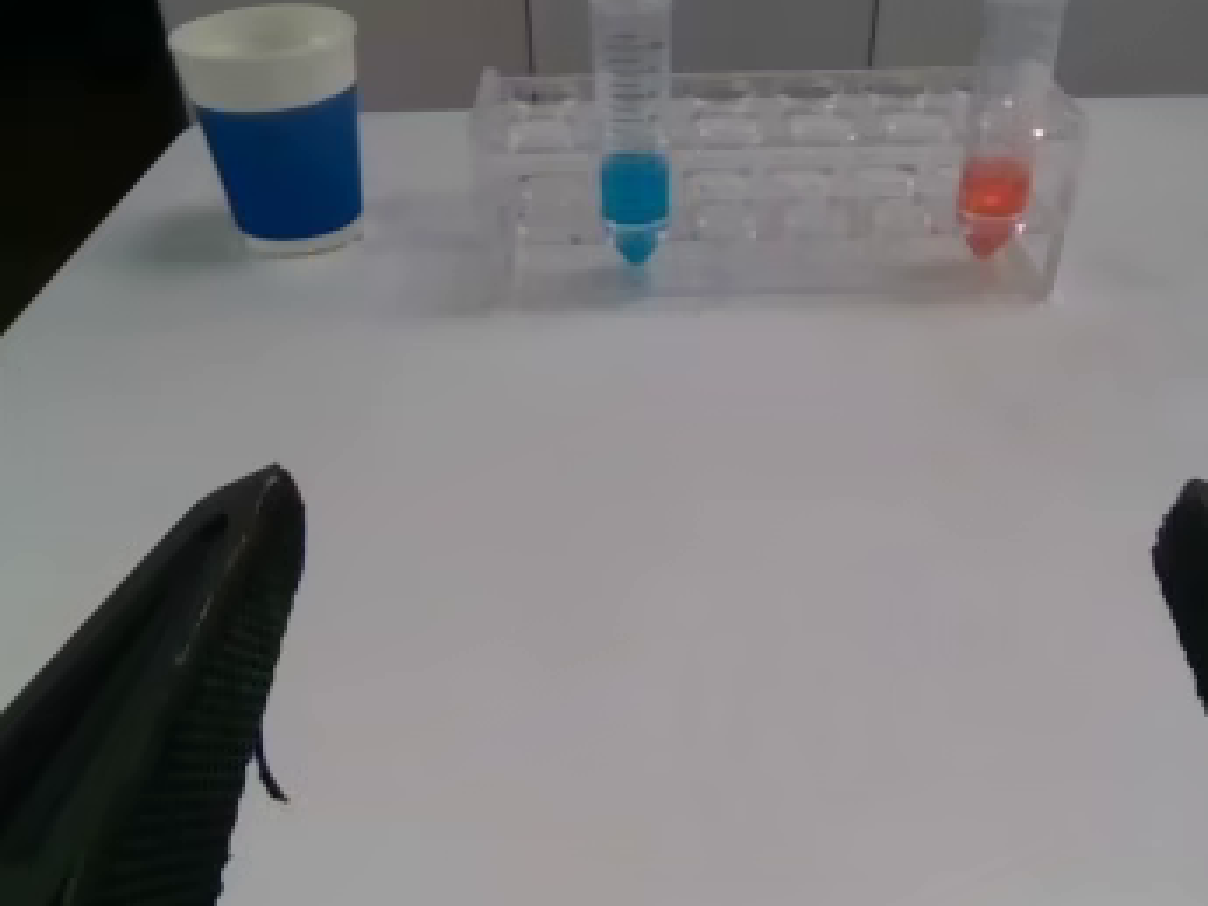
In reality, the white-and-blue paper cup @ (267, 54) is 2.5 in wide.
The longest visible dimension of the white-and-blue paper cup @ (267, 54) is 4.2 in.
